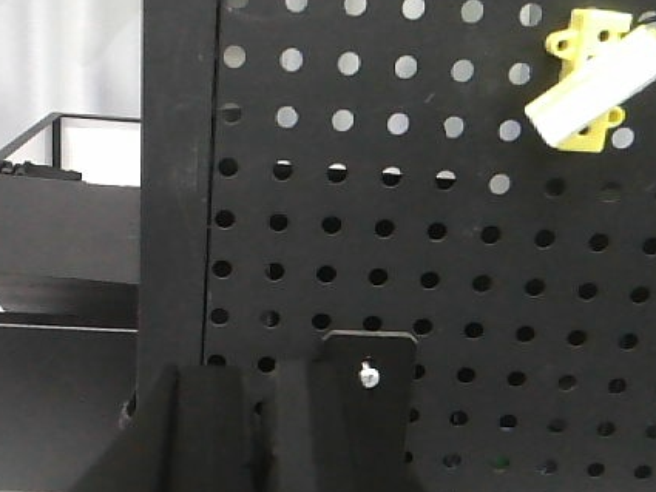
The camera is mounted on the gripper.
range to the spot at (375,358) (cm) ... 24.3
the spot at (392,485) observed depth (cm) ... 8.4
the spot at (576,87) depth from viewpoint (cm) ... 20.5
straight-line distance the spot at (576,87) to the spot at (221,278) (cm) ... 11.3
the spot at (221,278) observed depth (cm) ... 23.1
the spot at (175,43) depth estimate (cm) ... 20.4
